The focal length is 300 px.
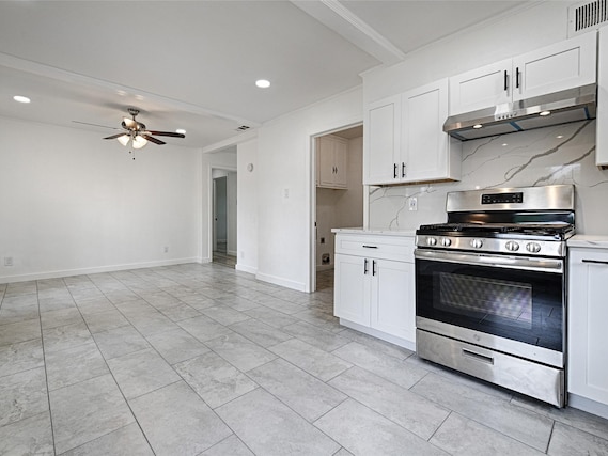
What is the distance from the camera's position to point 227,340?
8.69 feet

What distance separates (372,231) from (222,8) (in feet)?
6.77

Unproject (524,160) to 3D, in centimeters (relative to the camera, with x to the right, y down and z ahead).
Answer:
(163, -50, 224)

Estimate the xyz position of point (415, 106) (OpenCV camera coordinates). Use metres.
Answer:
(0.95, -1.03, 2.57)

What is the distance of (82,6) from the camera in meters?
2.20

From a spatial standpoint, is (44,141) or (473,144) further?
(44,141)

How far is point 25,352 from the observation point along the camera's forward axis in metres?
2.42

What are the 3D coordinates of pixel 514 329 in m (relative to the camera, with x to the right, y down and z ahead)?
(1.24, 0.60, 1.79)

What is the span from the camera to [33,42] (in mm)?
2658

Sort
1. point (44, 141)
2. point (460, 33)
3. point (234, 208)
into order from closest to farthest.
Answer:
1. point (460, 33)
2. point (44, 141)
3. point (234, 208)

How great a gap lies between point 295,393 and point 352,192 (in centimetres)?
459

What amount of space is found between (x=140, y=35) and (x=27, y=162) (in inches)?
154

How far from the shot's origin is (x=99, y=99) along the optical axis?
3.93 metres

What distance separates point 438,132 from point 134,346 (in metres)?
3.06

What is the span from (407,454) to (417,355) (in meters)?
0.98

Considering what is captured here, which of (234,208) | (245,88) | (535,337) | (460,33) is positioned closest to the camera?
(535,337)

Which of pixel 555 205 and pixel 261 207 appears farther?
pixel 261 207

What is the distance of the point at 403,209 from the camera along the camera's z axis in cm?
297

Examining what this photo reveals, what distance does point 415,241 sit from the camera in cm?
230

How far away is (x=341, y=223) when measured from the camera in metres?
6.16

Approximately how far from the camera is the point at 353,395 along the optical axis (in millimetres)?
1826

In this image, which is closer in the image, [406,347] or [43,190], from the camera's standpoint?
[406,347]

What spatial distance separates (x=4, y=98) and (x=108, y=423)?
4.55 m
